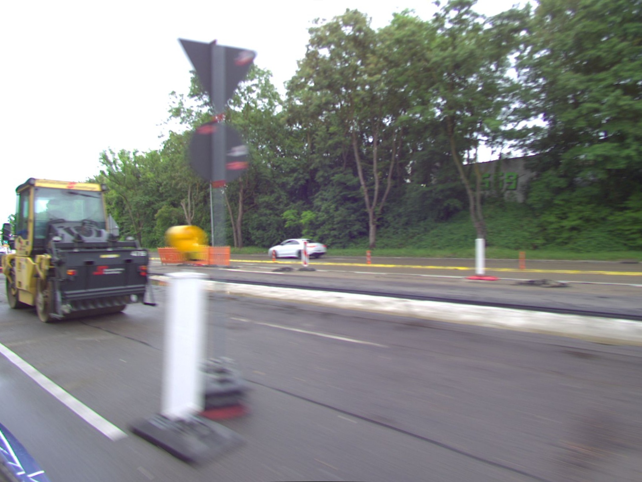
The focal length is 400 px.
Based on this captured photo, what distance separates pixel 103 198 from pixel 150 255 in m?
2.59

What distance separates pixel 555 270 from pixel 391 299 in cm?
927

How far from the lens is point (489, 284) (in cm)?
1123

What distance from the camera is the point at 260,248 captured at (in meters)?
40.0

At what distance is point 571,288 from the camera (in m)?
10.1

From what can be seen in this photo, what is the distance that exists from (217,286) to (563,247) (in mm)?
17967

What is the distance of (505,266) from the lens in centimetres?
1765

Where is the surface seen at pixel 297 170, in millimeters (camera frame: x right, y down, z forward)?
(-2090, -6093, 35894)

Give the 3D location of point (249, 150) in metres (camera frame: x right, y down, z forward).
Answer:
(-0.70, -0.87, 3.94)

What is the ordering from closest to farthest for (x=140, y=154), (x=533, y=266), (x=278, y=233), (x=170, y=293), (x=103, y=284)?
(x=103, y=284), (x=170, y=293), (x=533, y=266), (x=278, y=233), (x=140, y=154)

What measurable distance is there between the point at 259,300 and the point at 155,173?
205 ft

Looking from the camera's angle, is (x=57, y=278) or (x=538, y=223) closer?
(x=57, y=278)

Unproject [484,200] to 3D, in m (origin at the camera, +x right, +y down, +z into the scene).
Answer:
(11.20, -2.67, 27.36)

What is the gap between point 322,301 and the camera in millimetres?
10125

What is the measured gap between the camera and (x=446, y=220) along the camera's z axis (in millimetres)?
28221

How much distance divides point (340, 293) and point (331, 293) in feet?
0.91

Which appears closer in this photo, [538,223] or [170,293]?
[170,293]

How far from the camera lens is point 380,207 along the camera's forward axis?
3140 cm

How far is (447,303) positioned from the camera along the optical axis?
344 inches

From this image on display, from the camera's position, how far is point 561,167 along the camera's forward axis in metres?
21.9

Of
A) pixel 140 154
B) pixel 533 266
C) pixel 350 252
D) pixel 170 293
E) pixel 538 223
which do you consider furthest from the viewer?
pixel 140 154

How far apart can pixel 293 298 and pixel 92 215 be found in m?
5.21

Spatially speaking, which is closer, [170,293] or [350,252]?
[170,293]
